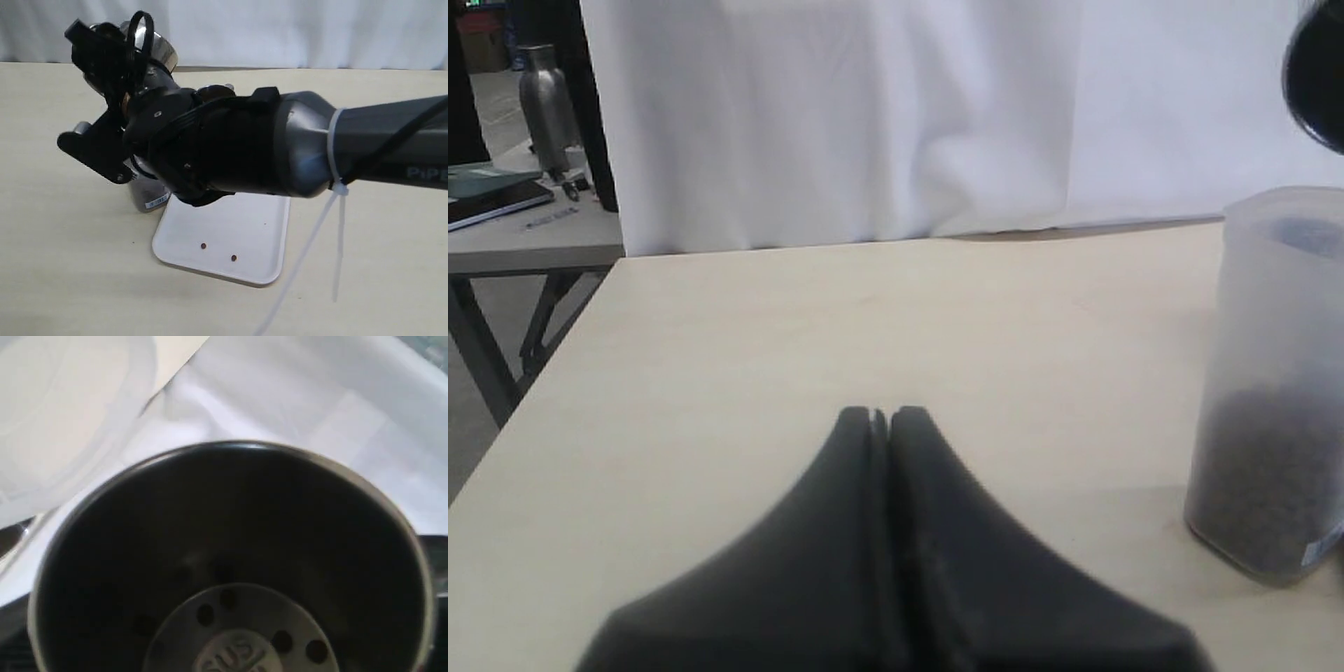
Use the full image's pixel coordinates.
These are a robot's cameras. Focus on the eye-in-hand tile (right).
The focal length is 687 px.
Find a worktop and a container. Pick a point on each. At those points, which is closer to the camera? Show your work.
Worktop: at (912, 323), depth ≈ 53.6 cm
Container: at (1273, 379), depth ≈ 25.8 cm
Comparison: 25.8 < 53.6
Closer: container
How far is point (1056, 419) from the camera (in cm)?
42.6
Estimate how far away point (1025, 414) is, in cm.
43.2
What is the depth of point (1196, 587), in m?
0.310
